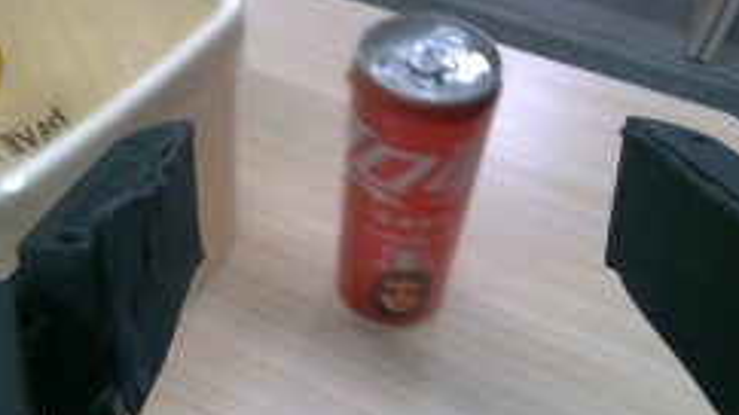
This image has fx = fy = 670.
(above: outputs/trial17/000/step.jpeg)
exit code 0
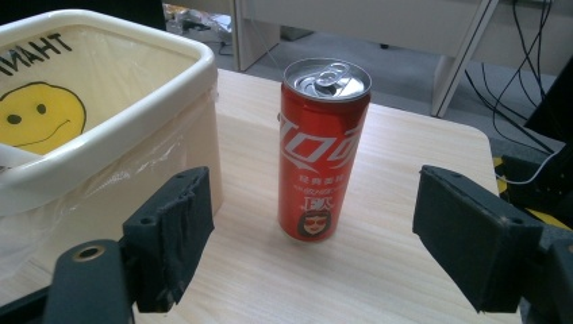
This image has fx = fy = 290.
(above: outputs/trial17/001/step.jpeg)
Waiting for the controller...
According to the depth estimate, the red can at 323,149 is 18 cm from the camera.
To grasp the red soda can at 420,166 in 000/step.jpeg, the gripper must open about 5 cm.
